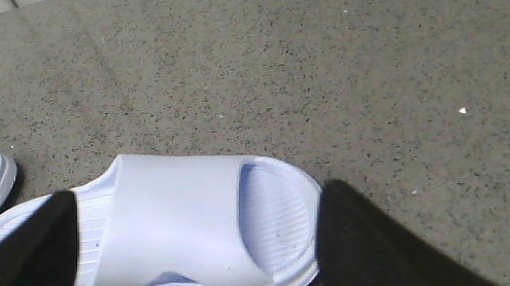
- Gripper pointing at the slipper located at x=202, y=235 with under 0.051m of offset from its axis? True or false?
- False
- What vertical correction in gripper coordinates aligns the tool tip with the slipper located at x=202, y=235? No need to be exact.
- Down 11cm
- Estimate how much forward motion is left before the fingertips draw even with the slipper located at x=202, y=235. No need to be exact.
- Approx. 13cm
